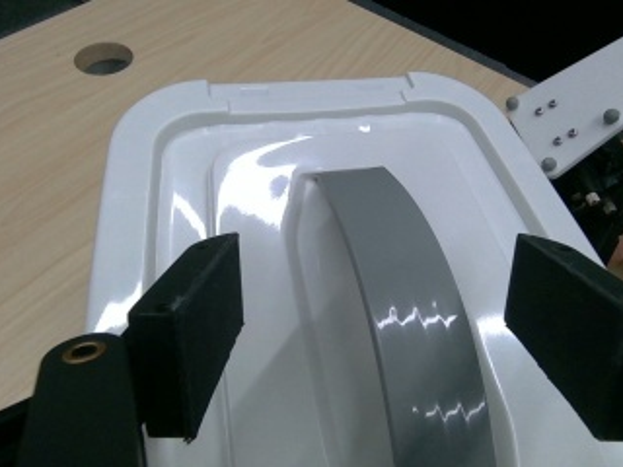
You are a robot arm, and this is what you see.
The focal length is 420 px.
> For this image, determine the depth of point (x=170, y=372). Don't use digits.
Seven centimetres.
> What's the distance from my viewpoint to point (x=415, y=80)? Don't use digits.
Twenty-one centimetres.
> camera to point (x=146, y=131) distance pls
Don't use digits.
Eighteen centimetres.
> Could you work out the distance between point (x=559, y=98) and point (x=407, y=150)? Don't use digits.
Nine centimetres.
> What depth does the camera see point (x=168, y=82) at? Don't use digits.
Thirty-nine centimetres.
